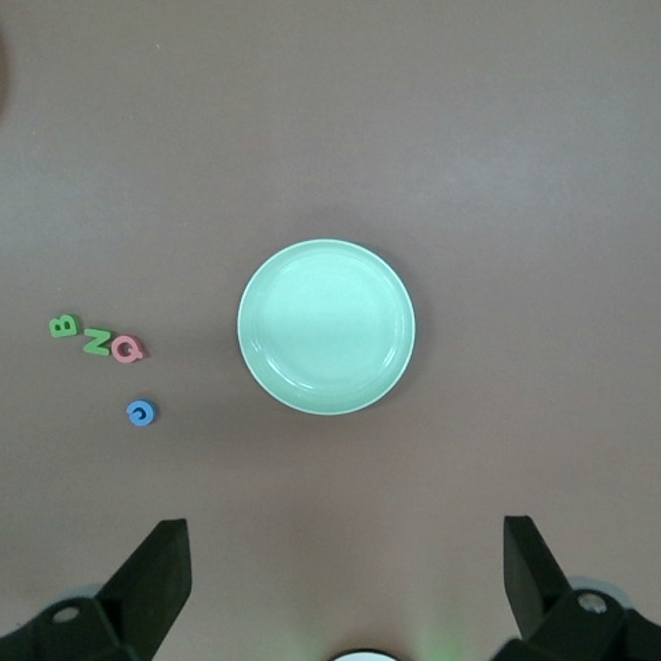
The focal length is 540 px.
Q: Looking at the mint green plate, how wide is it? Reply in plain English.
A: About 197 mm, judging by the image.
